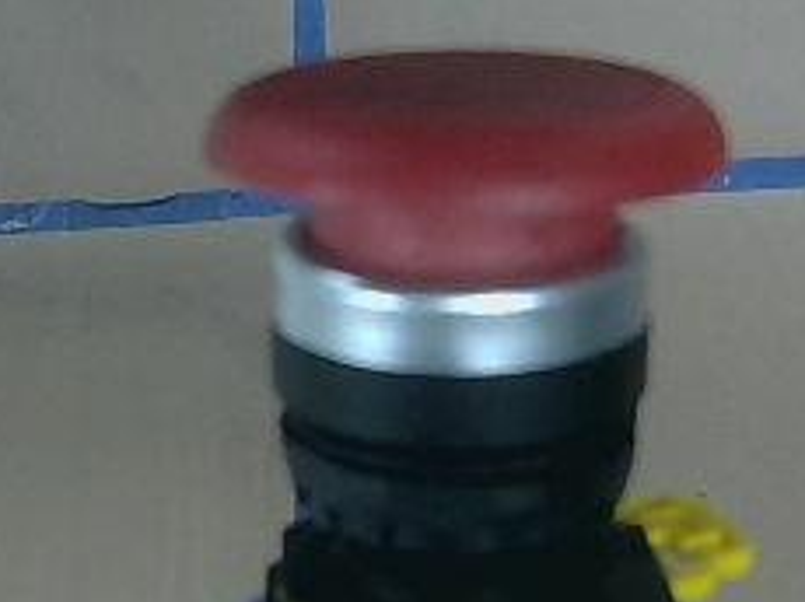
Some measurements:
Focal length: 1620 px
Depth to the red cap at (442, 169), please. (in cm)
Approx. 12.1 cm
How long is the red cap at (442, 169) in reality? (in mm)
Approx. 38 mm
